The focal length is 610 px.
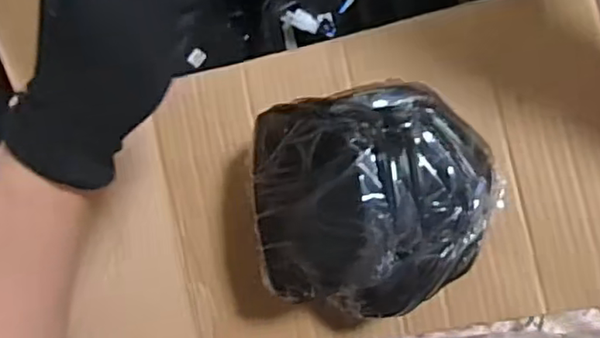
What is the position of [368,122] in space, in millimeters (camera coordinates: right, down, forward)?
(39, -26, 348)

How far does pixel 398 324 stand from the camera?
422 mm

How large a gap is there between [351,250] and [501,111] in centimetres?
15.4

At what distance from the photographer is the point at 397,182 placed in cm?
33.6

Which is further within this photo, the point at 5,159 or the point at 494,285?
the point at 494,285

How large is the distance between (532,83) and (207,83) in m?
0.229

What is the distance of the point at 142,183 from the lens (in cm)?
45.3

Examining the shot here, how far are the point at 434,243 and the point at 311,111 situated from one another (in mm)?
104

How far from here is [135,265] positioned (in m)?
0.447

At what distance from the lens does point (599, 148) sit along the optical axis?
39.2cm

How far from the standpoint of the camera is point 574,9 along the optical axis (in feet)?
1.324

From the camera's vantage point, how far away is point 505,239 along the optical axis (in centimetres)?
40.7

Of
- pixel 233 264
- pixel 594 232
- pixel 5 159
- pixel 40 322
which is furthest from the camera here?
pixel 233 264

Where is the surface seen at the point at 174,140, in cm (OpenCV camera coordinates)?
(-9.4, -2.1, 45.6)

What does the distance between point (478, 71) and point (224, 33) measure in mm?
401

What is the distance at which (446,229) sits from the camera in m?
0.347

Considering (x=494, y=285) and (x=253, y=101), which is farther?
(x=253, y=101)

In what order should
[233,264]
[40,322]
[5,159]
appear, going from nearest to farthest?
[5,159] → [40,322] → [233,264]

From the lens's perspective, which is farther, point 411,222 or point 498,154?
point 498,154

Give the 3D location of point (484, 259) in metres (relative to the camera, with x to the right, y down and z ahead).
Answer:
(0.124, 0.061, 0.411)

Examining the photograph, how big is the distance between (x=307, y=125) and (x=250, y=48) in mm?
425

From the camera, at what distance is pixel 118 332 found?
1.434 feet

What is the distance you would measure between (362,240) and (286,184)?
0.185ft
